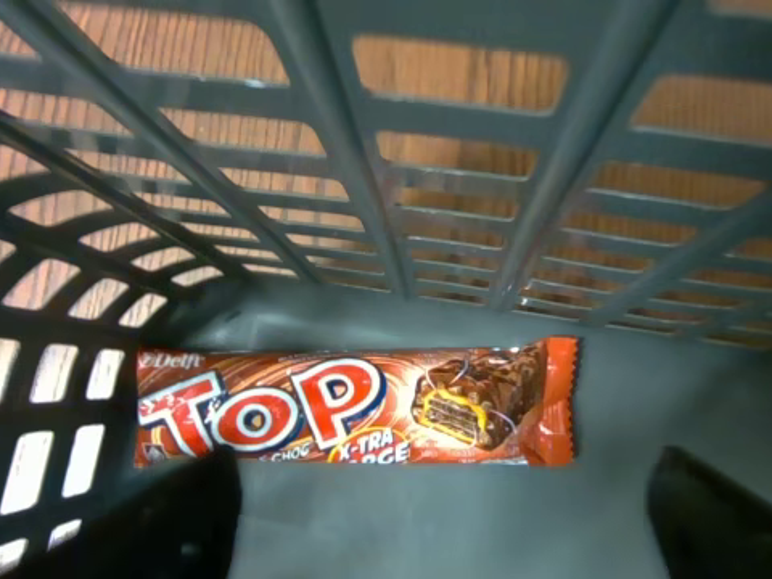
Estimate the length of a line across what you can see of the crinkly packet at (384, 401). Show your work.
True span ≈ 16.9 cm
Edge pixels: (139, 401), (570, 401)
Span in pixels = 570 - 139 = 431 px
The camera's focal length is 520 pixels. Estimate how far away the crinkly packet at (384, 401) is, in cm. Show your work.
Depth = focal length × true span / span in pixels = 520 × 16.9 / 431 = 20.4 cm
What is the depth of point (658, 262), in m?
0.13
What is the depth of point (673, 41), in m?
0.06
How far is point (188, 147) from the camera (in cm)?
10.2
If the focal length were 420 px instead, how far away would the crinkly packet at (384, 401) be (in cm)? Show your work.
Depth = focal length × true span / span in pixels = 420 × 16.9 / 431 = 16.5 cm
